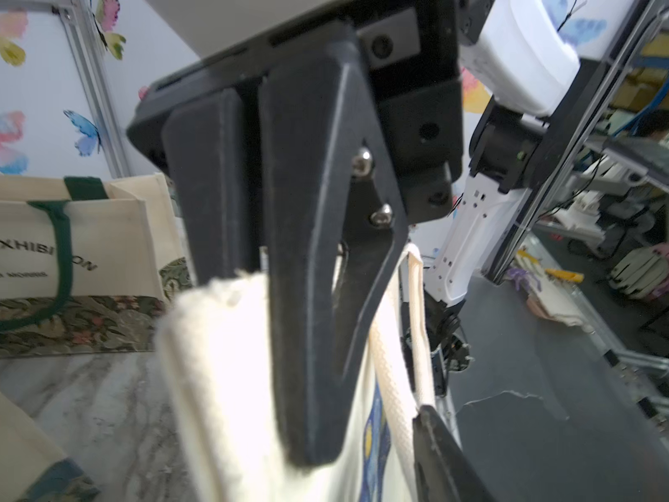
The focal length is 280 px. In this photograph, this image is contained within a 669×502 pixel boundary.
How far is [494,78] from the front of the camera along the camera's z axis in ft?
0.717

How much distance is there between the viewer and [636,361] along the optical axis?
582 mm

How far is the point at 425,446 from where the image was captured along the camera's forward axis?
2.84 inches

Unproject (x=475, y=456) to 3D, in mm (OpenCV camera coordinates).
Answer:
(219, 299, 412)

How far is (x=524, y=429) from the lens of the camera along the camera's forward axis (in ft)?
1.486

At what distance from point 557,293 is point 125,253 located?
0.959 m

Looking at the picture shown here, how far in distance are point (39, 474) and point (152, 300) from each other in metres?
0.202

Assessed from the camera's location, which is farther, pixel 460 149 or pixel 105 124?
pixel 105 124

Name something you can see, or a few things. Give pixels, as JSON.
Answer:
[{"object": "cloth", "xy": [223, 369]}]

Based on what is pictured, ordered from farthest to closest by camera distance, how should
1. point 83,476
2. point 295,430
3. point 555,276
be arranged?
point 555,276 → point 83,476 → point 295,430

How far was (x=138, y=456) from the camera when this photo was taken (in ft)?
1.222

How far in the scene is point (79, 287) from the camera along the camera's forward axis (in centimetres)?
40.0

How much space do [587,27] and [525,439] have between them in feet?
2.338

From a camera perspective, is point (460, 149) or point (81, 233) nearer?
point (460, 149)

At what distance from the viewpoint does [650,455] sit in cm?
44.4

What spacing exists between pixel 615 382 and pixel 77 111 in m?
1.270

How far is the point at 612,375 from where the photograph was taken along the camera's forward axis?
1.862 ft

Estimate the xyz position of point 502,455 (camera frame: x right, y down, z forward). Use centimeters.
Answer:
(26.7, 30.4, 41.6)
